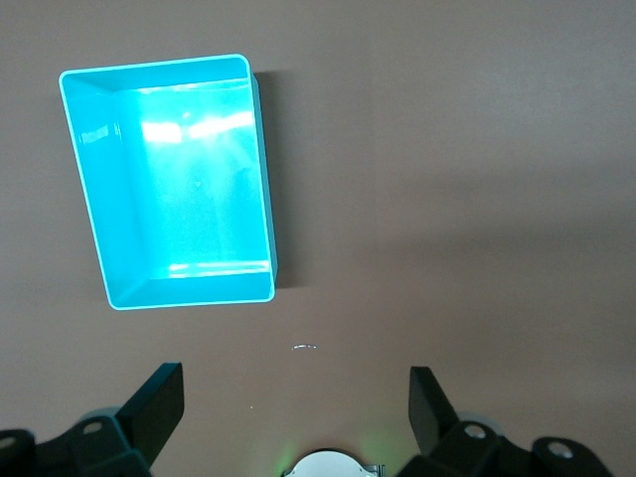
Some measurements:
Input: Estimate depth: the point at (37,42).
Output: 55.7 cm
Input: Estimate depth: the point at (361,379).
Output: 67.8 cm
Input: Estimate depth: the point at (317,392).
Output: 68.6 cm
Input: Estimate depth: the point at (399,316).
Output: 64.6 cm
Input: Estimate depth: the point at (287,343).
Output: 66.5 cm
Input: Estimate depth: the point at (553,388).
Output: 67.2 cm
